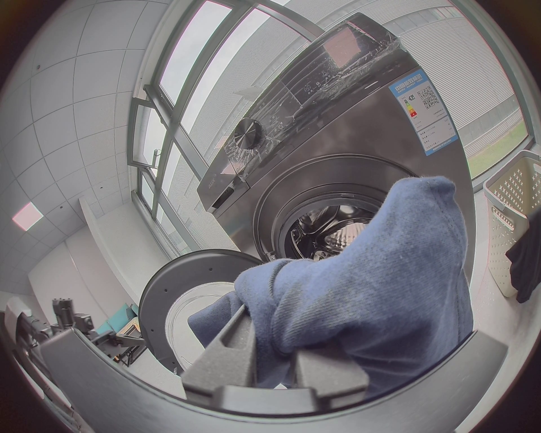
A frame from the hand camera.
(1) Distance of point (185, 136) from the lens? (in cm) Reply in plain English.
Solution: The estimated depth of point (185, 136) from the camera is 137.0 cm.
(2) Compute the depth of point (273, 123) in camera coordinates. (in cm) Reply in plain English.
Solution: Point (273, 123) lies at roughly 22.1 cm from the camera.
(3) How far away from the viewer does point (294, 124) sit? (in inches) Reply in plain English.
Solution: The estimated depth of point (294, 124) from the camera is 8.1 in.
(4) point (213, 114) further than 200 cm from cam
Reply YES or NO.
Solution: NO
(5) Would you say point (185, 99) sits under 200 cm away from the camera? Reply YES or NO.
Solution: YES
